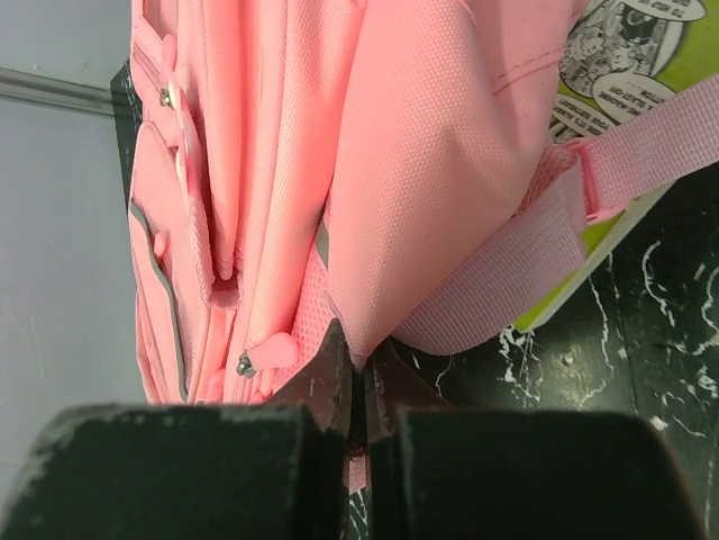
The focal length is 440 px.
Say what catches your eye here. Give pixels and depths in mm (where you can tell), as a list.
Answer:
- strap (539, 259)
- green comic book (612, 68): 193 mm

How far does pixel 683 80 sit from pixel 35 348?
68.0 cm

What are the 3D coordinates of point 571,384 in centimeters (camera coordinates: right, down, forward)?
(11.3, 6.0, 23.9)

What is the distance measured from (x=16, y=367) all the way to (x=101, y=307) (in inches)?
4.64

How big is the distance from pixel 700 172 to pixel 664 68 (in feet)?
0.17

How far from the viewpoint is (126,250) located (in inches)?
25.28

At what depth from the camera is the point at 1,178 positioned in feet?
1.80

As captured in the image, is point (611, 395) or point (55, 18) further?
point (55, 18)

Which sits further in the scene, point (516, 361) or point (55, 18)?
point (55, 18)

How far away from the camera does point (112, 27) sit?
52.6 centimetres

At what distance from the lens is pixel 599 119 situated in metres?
0.20

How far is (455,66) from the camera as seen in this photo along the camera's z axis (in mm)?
101

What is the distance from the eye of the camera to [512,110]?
0.382 ft

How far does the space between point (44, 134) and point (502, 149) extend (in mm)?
687

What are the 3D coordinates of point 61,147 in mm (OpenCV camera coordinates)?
(-418, -175, 601)

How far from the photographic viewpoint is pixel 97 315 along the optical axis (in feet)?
1.98

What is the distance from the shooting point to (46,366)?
0.55 m

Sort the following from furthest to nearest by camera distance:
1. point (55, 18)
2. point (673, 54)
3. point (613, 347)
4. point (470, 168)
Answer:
point (55, 18) → point (613, 347) → point (673, 54) → point (470, 168)
